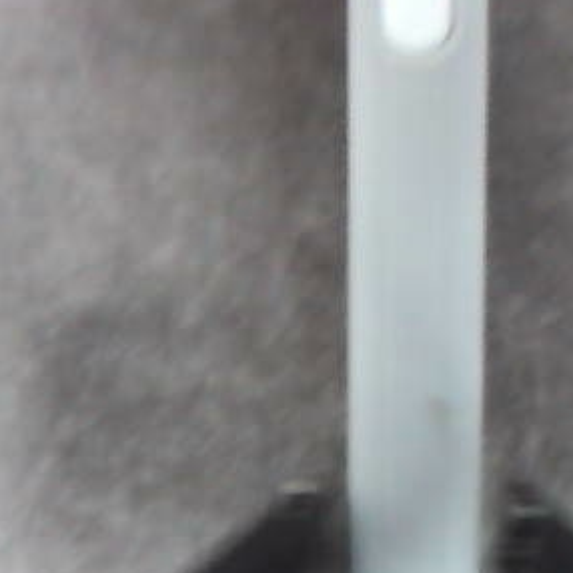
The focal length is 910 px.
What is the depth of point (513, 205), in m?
0.141
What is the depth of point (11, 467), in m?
0.133
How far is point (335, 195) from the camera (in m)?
0.138
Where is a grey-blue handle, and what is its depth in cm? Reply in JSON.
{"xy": [417, 349], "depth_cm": 12.0}
